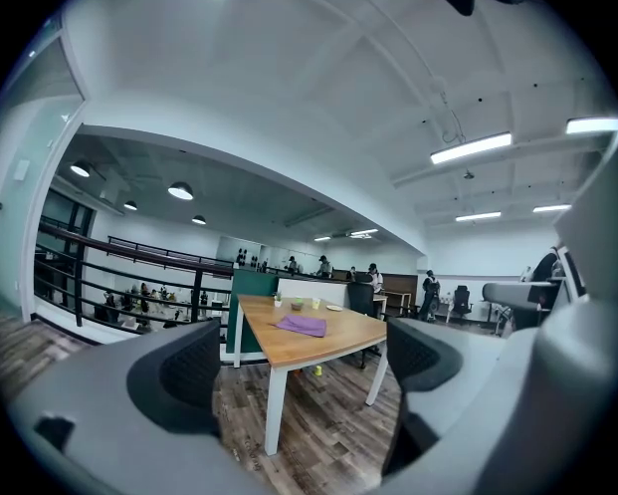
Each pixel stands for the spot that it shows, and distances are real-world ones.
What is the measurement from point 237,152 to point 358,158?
7.554 ft

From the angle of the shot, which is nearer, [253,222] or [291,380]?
[291,380]

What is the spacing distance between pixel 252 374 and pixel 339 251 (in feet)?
21.015

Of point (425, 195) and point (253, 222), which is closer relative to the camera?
point (425, 195)

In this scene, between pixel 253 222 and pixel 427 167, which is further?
pixel 253 222

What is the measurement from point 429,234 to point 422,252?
1006 mm

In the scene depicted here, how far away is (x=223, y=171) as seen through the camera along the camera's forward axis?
358.7 cm

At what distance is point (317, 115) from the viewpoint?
83.64 inches

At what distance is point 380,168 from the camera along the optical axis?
3.104m

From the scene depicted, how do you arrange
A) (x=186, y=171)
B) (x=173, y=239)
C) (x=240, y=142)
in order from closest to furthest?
(x=240, y=142) → (x=186, y=171) → (x=173, y=239)

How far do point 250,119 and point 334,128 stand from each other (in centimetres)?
161.6

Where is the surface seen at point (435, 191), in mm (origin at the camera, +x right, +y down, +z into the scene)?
(3405, -1513, 3214)

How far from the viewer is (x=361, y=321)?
1059 millimetres

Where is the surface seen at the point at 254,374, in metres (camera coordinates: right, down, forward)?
(-0.525, 1.229, 1.132)

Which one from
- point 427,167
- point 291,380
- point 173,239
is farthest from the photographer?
point 173,239

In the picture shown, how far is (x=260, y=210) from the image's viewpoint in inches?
229.35

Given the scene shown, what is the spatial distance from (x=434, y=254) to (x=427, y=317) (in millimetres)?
3601

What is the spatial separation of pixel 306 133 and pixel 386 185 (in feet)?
7.501

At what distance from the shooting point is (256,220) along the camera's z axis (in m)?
6.115

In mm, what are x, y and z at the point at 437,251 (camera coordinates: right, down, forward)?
(4662, 133, 4483)

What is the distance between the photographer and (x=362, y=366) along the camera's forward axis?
149.4cm

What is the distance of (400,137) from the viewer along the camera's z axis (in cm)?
222.9

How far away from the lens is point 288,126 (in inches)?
70.90
